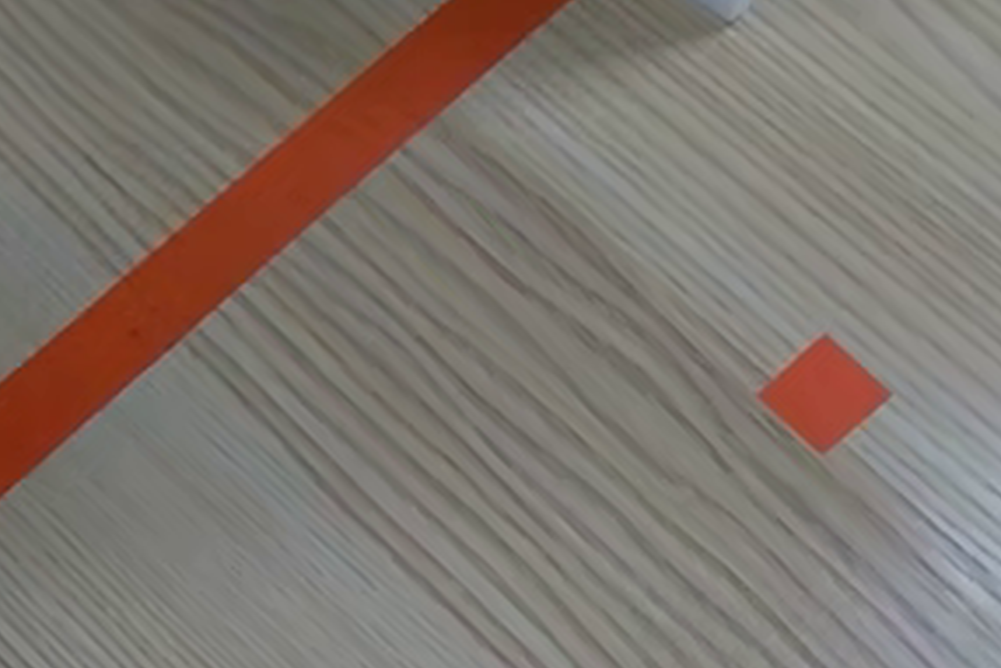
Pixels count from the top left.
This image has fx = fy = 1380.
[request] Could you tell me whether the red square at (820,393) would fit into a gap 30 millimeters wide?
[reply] yes
